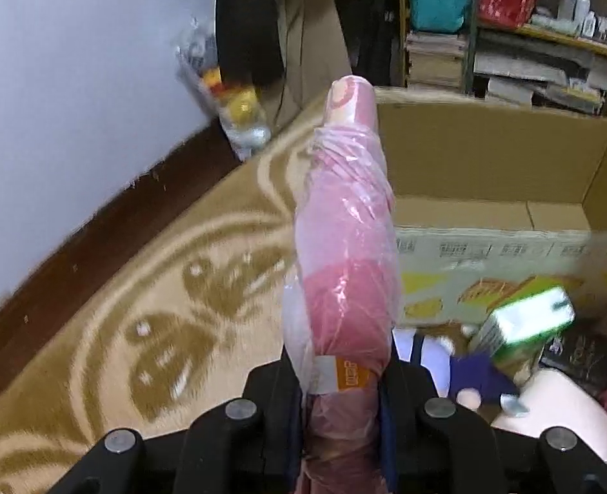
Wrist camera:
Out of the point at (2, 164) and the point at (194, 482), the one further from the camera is the point at (2, 164).
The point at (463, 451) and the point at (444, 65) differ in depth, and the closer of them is the point at (463, 451).
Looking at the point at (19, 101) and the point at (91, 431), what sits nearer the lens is the point at (91, 431).
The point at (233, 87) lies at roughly 107.3 cm from the camera.
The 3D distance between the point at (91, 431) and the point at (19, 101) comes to 85.4 cm.
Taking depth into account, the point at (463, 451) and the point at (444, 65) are 114.0 cm apart.
